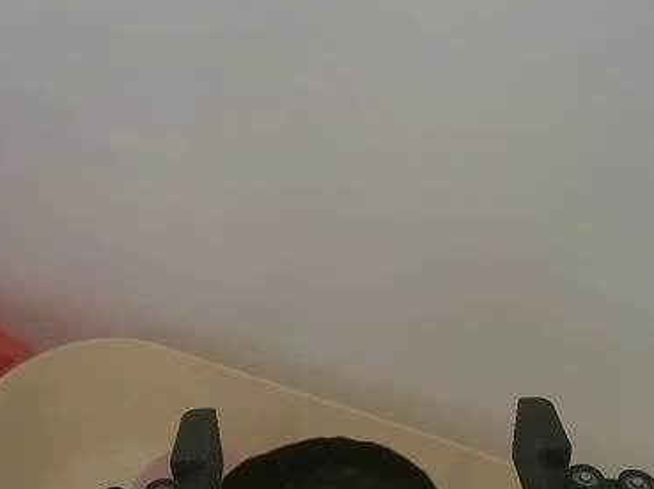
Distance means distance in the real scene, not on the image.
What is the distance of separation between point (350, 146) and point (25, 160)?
175 mm

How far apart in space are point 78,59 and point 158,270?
0.10m

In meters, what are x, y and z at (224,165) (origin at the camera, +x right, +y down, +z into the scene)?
(-0.041, -0.031, 0.279)

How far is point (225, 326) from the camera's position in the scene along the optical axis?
32.9 centimetres

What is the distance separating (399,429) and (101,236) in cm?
16.8

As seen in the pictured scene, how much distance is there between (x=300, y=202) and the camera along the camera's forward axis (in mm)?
271

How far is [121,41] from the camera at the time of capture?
0.890 ft

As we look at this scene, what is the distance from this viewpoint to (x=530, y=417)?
0.529ft

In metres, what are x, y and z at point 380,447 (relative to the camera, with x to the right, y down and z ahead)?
(0.022, 0.083, 0.279)

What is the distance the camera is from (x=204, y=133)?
27.6cm

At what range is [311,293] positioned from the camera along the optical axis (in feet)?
0.96

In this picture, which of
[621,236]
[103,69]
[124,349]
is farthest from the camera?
[124,349]

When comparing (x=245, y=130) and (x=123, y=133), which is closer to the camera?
(x=245, y=130)

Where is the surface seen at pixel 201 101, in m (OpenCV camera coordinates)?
(-0.047, -0.054, 0.268)

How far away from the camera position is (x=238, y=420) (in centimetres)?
32.0

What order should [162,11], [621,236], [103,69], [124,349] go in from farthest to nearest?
[124,349]
[103,69]
[162,11]
[621,236]

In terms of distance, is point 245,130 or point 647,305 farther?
point 245,130

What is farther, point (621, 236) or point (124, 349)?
point (124, 349)

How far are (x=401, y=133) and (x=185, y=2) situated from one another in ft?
0.29

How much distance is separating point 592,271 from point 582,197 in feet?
0.09

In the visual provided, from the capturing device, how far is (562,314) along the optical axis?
24.0 centimetres

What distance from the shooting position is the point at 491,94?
211mm

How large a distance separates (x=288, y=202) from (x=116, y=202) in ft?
0.31
